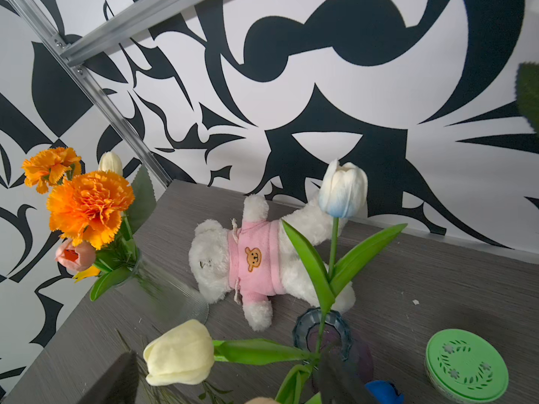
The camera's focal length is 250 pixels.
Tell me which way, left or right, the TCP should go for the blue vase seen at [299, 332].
Right, as far as I can tell.
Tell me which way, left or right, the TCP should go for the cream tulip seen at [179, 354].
Left, as far as I can tell.
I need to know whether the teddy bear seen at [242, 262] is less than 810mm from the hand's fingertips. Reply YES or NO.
YES.
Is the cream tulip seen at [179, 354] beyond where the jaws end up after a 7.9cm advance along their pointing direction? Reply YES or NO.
NO.
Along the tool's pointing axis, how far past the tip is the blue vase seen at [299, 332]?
5.2in forward.
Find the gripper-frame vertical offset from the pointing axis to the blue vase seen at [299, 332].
For the arm to point straight at the blue vase seen at [299, 332], its up/down shift in gripper coordinates is 5.4in down.
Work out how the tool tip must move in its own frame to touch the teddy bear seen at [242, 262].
Move the gripper 0.1in right, 6.8in down and 11.9in forward.
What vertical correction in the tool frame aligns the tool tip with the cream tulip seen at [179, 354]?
The gripper should go 1.9in down.
